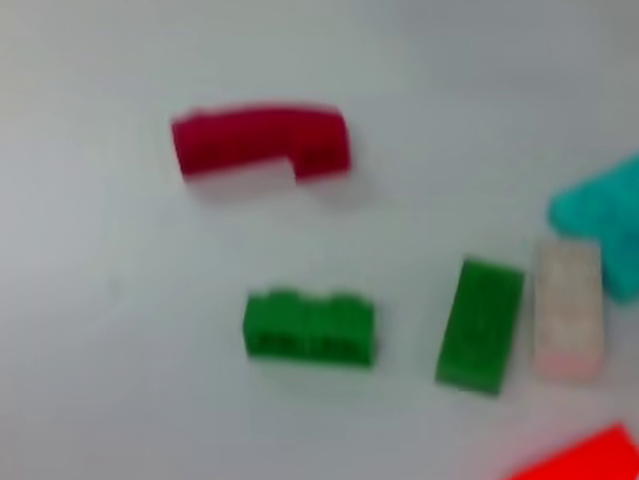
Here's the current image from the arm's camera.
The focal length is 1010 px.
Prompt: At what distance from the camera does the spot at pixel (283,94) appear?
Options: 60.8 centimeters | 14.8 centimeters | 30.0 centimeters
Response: 30.0 centimeters

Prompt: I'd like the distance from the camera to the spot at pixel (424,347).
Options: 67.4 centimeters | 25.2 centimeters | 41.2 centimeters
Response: 25.2 centimeters

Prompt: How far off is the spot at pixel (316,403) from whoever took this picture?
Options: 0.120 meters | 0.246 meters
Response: 0.246 meters

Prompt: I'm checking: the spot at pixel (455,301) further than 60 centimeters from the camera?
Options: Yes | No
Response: No

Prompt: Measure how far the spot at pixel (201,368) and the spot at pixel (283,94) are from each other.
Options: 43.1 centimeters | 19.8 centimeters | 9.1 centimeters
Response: 9.1 centimeters

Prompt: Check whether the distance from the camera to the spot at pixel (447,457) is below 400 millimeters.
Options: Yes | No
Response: Yes

